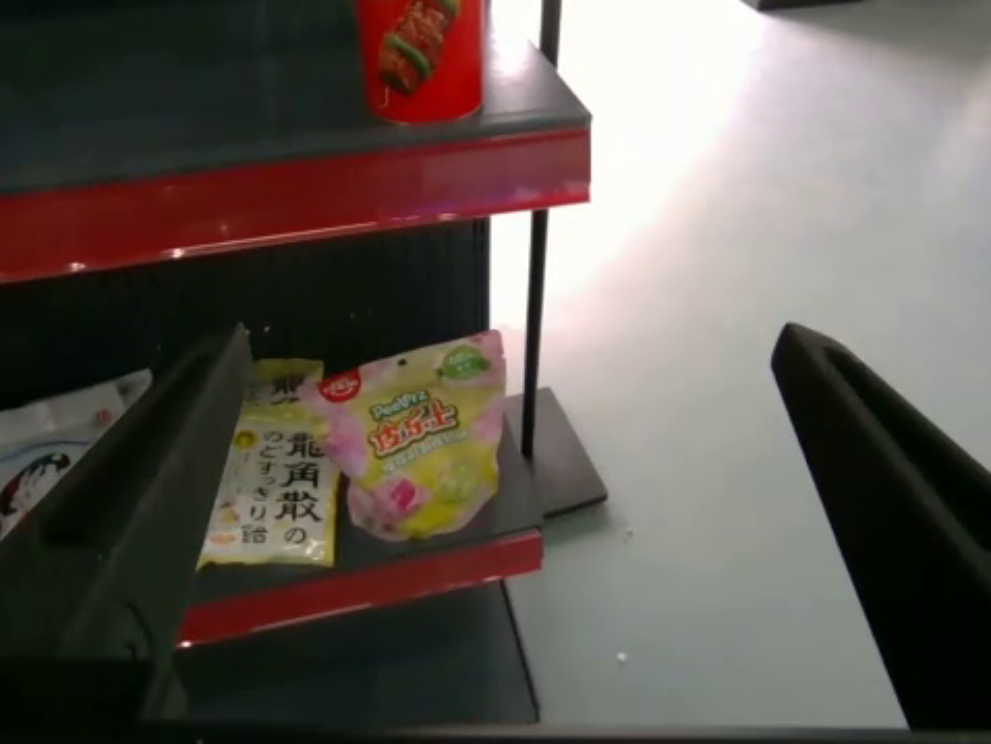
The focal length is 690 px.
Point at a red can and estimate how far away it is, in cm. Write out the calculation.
Location: (419, 32)
Edge pixels: (363, 61), (482, 61)
Size in pixels = 482 - 363 = 119 px
Actual size ≈ 6.0 cm
Distance = focal length * actual size / size in pixels = 690 * 6.0 / 119 = 34.8 cm
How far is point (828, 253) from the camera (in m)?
1.895
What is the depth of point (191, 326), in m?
0.774
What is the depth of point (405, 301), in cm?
81.4
